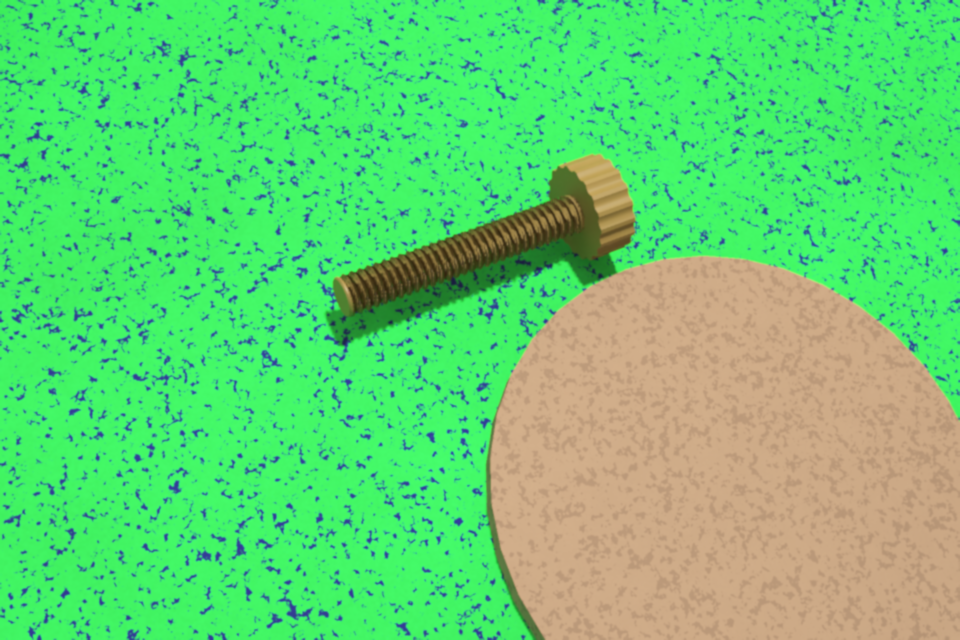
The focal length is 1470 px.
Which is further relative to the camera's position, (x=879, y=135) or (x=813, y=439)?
(x=879, y=135)

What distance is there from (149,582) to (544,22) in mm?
143

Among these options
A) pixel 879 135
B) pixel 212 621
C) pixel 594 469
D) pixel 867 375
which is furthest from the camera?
pixel 879 135

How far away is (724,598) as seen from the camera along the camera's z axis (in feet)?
0.860

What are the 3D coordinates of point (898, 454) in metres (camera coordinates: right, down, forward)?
(0.080, 0.026, 0.282)

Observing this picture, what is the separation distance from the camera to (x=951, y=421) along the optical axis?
287mm

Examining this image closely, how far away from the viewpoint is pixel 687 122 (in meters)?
0.309

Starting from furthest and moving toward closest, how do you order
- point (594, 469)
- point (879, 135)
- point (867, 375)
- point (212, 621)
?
point (879, 135), point (867, 375), point (594, 469), point (212, 621)

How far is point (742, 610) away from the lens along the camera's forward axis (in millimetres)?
262

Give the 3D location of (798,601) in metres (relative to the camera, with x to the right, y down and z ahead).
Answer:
(0.057, 0.051, 0.265)

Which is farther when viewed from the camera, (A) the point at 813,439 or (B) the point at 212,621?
(A) the point at 813,439

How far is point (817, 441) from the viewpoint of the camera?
0.279 meters

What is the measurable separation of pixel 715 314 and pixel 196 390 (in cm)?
10.0

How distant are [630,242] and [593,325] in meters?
0.018

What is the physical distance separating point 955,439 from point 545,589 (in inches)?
3.53

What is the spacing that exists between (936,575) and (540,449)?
78mm

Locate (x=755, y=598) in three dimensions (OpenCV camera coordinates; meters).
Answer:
(0.049, 0.050, 0.263)

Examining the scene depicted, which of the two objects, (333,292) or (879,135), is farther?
(879,135)

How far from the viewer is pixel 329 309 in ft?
0.898

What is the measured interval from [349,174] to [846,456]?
110mm

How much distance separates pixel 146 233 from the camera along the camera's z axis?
272mm

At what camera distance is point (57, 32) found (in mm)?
286

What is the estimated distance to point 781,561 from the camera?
267 mm
